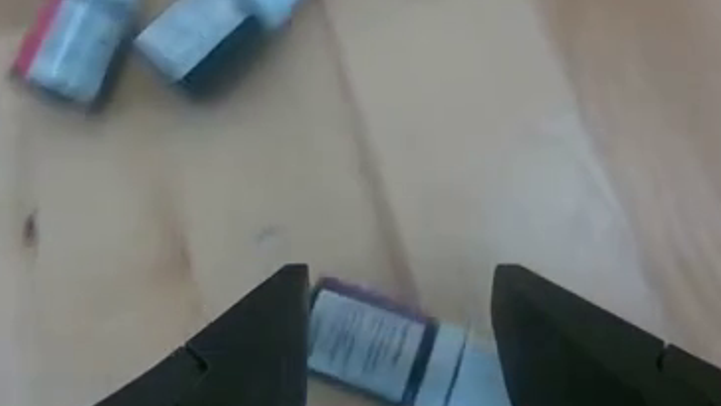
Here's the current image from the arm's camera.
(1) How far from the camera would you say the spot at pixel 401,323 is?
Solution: About 119 mm
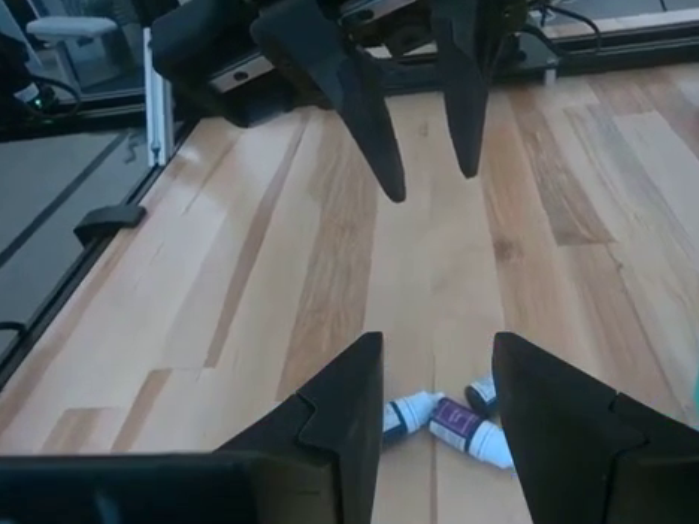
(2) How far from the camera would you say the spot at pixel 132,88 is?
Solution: About 655 mm
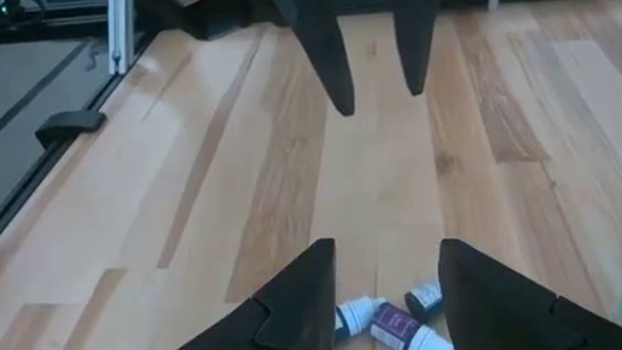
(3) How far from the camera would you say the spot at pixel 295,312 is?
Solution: About 70 mm
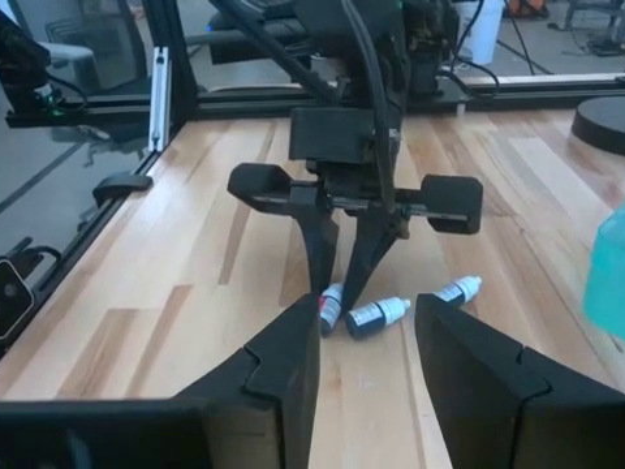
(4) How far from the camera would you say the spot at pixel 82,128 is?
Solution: About 677 mm
